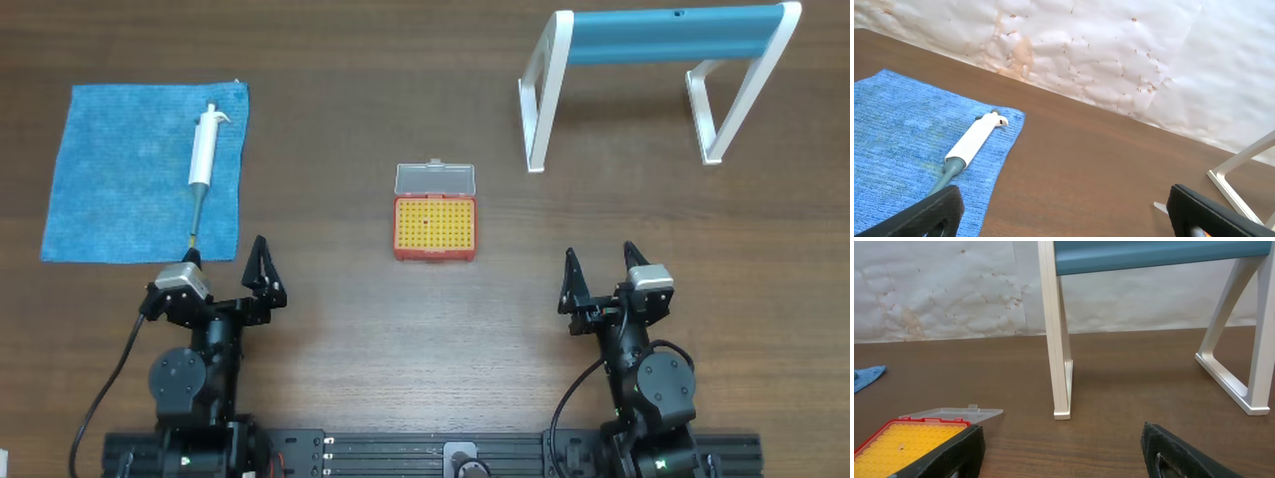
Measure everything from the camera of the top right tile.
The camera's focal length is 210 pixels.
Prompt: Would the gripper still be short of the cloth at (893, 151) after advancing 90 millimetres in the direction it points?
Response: Yes.

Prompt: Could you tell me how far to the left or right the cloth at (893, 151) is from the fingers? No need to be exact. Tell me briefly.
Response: 228 millimetres to the left or so.

